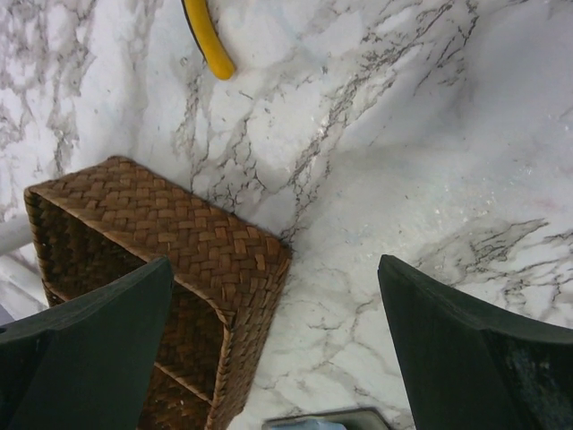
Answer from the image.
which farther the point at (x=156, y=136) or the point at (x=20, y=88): the point at (x=20, y=88)
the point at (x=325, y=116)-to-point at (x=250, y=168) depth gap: 4.2 centimetres
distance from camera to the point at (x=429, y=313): 9.5 centimetres
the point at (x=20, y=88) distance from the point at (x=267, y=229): 28.6 centimetres
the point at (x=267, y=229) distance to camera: 26.9 centimetres
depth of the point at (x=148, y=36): 24.2 centimetres
